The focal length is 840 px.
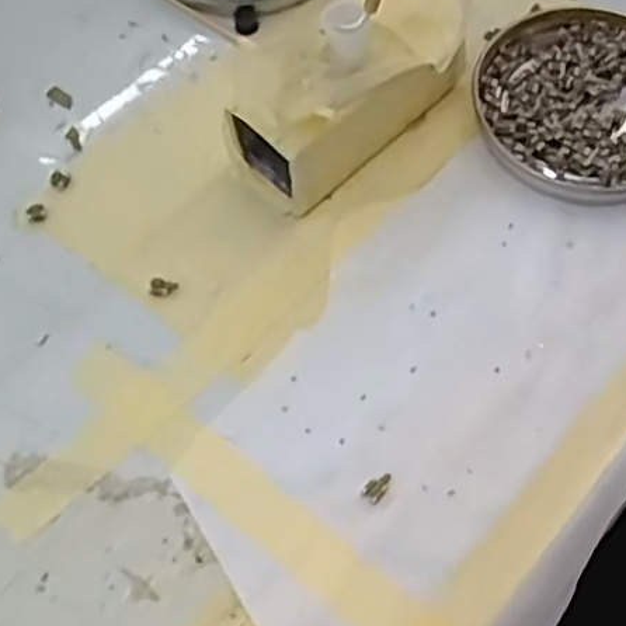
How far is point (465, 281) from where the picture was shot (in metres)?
0.258

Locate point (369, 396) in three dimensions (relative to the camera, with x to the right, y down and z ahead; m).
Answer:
(0.017, 0.025, 0.247)

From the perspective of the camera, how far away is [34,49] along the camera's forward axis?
317 millimetres

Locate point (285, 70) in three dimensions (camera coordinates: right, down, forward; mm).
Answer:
(-8, -74, 258)

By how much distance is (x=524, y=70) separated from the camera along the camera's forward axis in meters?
0.289

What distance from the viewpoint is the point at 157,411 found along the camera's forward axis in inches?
9.82

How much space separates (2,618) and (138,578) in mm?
35

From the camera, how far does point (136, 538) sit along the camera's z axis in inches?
9.29

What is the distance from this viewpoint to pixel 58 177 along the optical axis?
0.287 metres

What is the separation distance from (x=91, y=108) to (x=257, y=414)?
5.11 inches

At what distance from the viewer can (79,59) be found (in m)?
0.312

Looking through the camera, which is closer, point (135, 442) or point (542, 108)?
point (135, 442)

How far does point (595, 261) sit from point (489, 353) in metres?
0.047

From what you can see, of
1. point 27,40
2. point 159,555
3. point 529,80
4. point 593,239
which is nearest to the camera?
point 159,555

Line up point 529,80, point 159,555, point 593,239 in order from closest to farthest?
point 159,555 → point 593,239 → point 529,80

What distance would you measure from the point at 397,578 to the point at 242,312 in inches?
3.64

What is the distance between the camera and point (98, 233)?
0.278 m

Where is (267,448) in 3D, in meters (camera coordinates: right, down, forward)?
(-0.012, 0.038, 0.241)

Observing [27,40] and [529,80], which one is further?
[27,40]

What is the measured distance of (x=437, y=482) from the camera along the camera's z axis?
0.232m

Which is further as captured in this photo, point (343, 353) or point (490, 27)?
point (490, 27)

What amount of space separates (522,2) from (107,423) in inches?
8.25

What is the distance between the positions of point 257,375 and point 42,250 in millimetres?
82
